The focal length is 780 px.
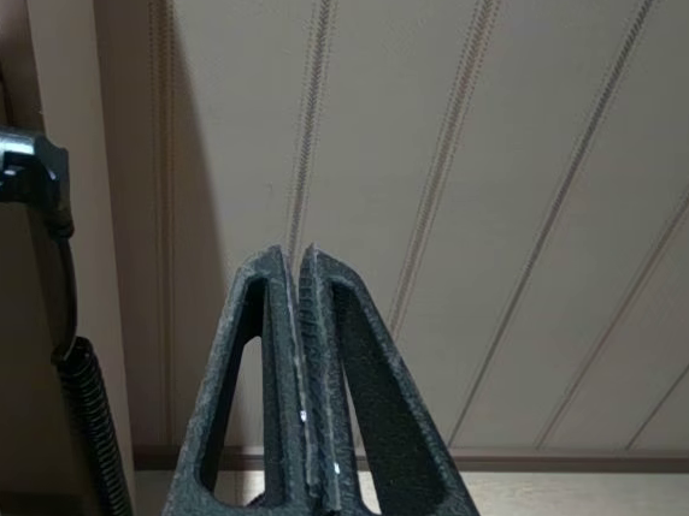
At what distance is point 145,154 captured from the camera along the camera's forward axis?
694mm

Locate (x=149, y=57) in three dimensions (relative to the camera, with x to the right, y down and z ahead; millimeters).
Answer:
(-159, -164, 624)

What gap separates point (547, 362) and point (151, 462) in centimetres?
56.0

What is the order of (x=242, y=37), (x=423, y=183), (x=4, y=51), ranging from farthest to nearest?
(x=423, y=183) > (x=242, y=37) > (x=4, y=51)

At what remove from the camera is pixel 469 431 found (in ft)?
3.649

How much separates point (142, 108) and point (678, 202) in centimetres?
52.5

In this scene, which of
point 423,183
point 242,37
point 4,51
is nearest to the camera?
point 4,51

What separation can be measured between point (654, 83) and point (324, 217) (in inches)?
12.02

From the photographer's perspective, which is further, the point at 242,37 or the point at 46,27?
the point at 242,37

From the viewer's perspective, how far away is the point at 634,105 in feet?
2.371

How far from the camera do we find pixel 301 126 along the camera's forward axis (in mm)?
694

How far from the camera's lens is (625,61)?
69.0 cm

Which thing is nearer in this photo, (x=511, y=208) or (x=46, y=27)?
(x=46, y=27)

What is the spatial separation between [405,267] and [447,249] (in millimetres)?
47

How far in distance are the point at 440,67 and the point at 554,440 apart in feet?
2.203

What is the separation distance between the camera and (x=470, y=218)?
80.3cm

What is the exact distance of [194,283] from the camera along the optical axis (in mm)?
827

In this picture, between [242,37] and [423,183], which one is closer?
[242,37]

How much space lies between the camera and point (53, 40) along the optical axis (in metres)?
0.435

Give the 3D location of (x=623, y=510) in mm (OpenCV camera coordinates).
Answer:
(397, 366, 1179)

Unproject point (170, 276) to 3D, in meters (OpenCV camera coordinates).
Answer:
(-0.186, 0.018, 0.814)

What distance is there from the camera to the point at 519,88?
0.694 m
